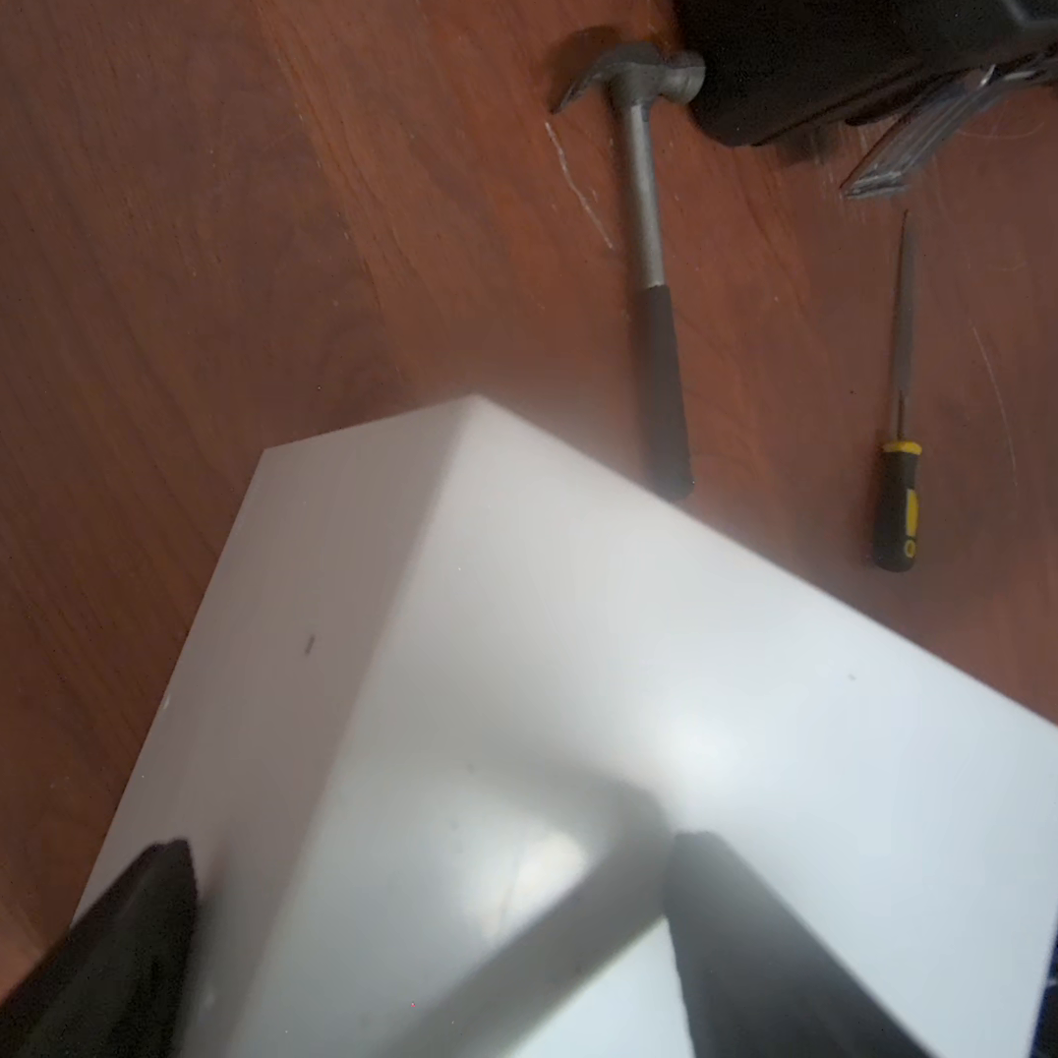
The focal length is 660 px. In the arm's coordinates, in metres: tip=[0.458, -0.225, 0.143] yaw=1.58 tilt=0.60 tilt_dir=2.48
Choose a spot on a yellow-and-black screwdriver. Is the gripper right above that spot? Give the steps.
Yellow-and-black screwdriver: pixel (899, 506)
Where the gripper would land: (438, 852)
Error right in the picture ≈ 0.303 m
Error up in the picture ≈ 0.035 m
Picture right, in the arm's axes = (cos(yaw), sin(yaw)) = (cos(1.58), sin(1.58)) = (-0.009, 1.000)
Picture up, in the arm's axes = (-sin(yaw), cos(yaw)) = (-1.000, -0.009)
Move = error right × picture right + error up × picture up = 0.303 × (-0.009, 1.000) + 0.035 × (-1.000, -0.009) = (-0.038, 0.303) m
New position = tip + move = (0.458, -0.225) + (-0.038, 0.303) = (0.420, 0.078) m
Distance to move = √((-0.038)² + 0.303²) = 0.305 m
Lined up (within 0.02 m)? 0.305 ≥ 0.02, so no
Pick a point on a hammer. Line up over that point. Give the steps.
Hammer: pixel (637, 72)
Where the gripper would land: (438, 852)
Error right in the picture ≈ 0.133 m
Error up in the picture ≈ 0.195 m
Picture right, in the arm's axes = (cos(yaw), sin(yaw)) = (cos(1.58), sin(1.58)) = (-0.009, 1.000)
Picture up, in the arm's axes = (-sin(yaw), cos(yaw)) = (-1.000, -0.009)
Move = error right × picture right + error up × picture up = 0.133 × (-0.009, 1.000) + 0.195 × (-1.000, -0.009) = (-0.196, 0.131) m
New position = tip + move = (0.458, -0.225) + (-0.196, 0.131) = (0.262, -0.094) m
Distance to move = √((-0.196)² + 0.131²) = 0.236 m
Already lined up (within 0.02 m)? 0.236 ≥ 0.02, so no
